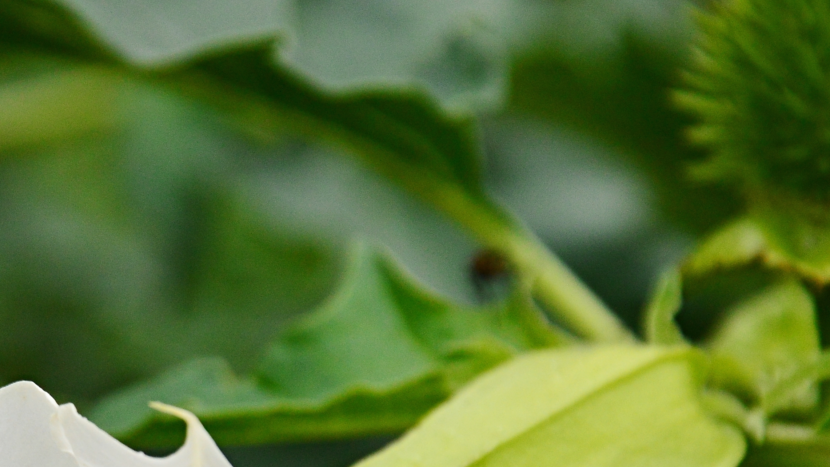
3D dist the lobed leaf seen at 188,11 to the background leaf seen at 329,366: 0.073 m
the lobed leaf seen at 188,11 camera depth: 0.323 m
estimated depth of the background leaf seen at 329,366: 0.268 m
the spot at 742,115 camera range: 0.271 m
